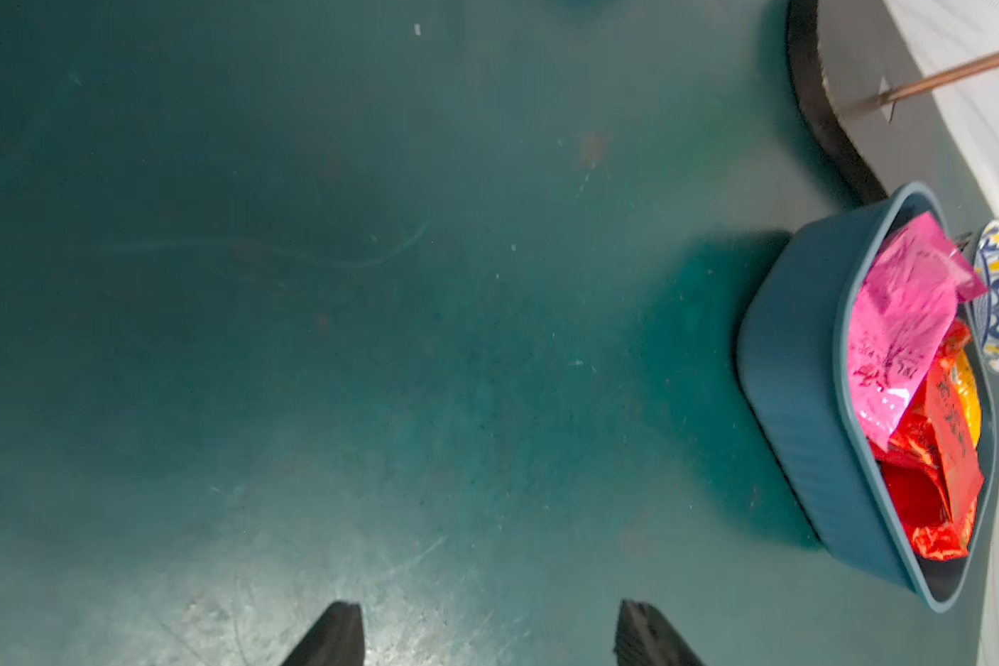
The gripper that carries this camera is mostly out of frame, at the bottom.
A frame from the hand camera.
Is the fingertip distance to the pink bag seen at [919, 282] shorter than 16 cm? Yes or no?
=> No.
